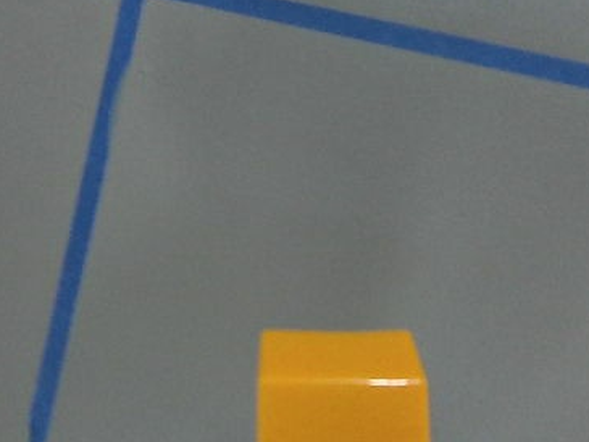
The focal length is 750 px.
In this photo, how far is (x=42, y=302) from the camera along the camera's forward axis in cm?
32.5

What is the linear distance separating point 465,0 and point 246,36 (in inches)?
3.64

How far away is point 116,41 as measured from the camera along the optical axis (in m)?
0.316

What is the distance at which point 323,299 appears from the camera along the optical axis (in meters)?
0.319

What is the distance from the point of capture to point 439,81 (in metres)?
0.310

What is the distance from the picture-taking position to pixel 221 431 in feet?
1.064

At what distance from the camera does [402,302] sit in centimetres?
31.7

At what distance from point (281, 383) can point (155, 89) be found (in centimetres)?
20.9

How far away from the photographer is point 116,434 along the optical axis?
32.7 cm

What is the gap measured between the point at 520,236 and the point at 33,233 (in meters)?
0.208

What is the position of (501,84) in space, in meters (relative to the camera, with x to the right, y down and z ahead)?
(0.085, -0.057, 0.309)

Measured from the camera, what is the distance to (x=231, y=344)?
322 millimetres

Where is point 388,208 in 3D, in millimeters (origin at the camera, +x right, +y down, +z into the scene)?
(39, -5, 315)

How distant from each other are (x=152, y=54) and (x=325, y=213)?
10.1cm

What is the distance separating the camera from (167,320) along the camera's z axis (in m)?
0.323

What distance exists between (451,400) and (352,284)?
0.208ft

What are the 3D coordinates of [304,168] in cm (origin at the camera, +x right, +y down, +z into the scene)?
(0.4, -2.2, 31.5)

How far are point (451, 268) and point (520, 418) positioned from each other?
0.225 feet
